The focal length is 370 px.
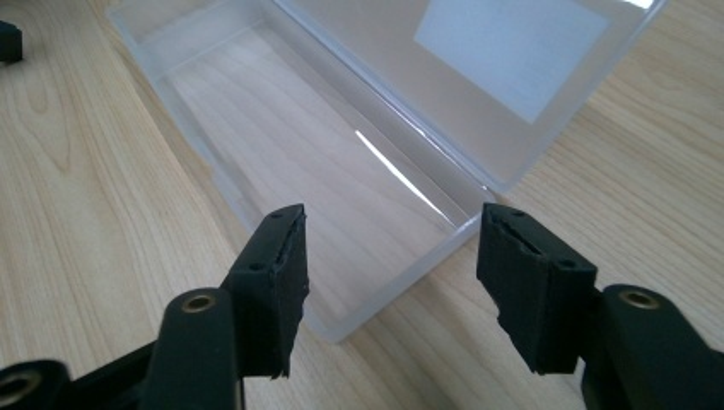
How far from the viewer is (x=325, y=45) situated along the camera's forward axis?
19.3cm

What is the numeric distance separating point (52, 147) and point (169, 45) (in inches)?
3.18

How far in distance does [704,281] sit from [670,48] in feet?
0.363

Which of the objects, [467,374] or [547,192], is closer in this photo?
[467,374]

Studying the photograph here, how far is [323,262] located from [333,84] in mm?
90

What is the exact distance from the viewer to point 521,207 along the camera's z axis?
0.453ft

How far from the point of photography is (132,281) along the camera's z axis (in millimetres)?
140

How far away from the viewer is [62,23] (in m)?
0.231

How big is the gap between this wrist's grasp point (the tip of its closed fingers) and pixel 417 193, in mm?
37

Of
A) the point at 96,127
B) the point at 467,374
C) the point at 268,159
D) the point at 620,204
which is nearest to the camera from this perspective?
the point at 467,374

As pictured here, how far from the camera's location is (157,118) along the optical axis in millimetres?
181

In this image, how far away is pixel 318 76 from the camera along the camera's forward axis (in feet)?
0.600

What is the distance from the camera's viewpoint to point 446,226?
0.138 m

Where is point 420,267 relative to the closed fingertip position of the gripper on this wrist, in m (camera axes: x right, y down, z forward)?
(0.012, 0.015, 0.018)

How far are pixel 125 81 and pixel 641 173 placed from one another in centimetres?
24.6

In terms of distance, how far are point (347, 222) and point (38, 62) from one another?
21.5 cm

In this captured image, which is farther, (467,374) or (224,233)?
(224,233)

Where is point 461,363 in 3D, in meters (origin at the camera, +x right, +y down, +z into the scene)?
(0.031, 0.049, 0.115)

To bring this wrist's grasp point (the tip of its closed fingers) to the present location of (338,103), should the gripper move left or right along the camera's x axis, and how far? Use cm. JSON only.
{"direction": "left", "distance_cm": 1.9}

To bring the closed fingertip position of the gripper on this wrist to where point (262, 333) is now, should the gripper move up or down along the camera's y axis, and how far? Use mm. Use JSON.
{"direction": "down", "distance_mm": 17}

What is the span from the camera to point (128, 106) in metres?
0.187

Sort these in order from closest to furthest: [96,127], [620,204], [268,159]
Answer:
1. [620,204]
2. [268,159]
3. [96,127]

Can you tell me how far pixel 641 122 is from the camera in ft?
0.494

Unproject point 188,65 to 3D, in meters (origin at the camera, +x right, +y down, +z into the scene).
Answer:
(-0.092, -0.074, 0.198)

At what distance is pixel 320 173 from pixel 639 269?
12.0cm

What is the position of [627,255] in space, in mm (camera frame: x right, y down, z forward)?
(91, 17, 126)

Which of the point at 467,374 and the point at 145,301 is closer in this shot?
the point at 467,374
